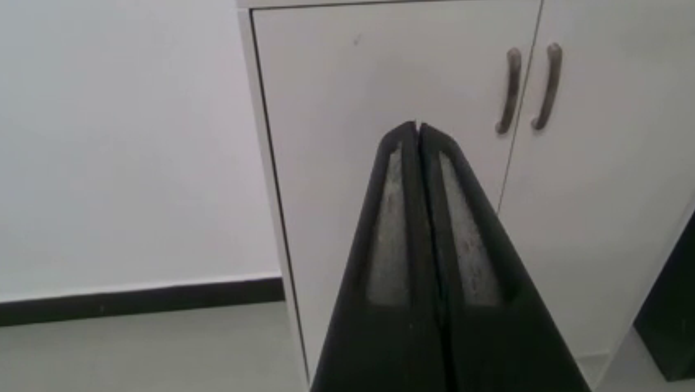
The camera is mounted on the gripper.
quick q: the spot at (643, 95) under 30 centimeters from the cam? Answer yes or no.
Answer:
no
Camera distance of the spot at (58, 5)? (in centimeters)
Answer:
Close to 69.1 centimeters.
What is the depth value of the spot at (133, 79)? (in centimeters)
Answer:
Maybe 76.9 centimeters.
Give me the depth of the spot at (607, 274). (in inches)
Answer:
Estimated at 28.7 inches.
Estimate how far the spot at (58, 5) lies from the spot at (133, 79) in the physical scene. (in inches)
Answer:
5.1 inches or so.
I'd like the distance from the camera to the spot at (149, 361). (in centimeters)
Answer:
That's 105.7 centimeters.
